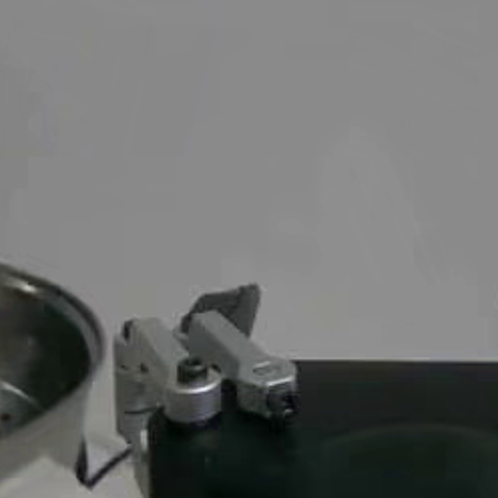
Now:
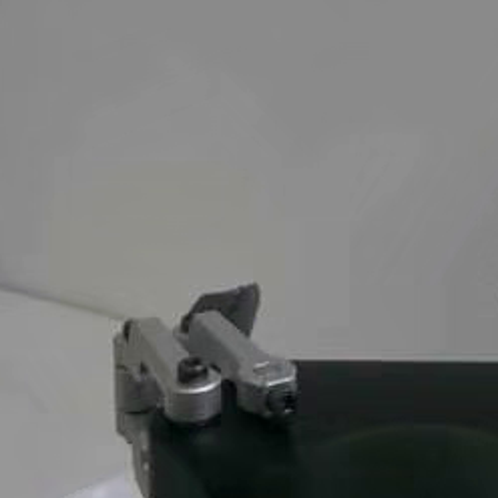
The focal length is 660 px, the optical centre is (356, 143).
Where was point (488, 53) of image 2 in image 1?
out of view
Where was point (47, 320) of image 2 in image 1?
out of view
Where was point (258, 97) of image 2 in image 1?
[485, 328]
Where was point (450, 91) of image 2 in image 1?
out of view
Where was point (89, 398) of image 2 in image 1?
out of view
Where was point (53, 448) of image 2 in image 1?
out of view
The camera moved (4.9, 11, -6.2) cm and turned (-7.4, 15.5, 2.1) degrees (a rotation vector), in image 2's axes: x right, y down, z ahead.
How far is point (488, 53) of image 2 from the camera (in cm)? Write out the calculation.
Same point in image 1: out of view, so can't triangulate
Estimated depth ~ 52.7 cm
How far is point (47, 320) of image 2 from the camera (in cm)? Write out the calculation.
Same point in image 1: out of view, so can't triangulate
Estimated depth ~ 58.6 cm
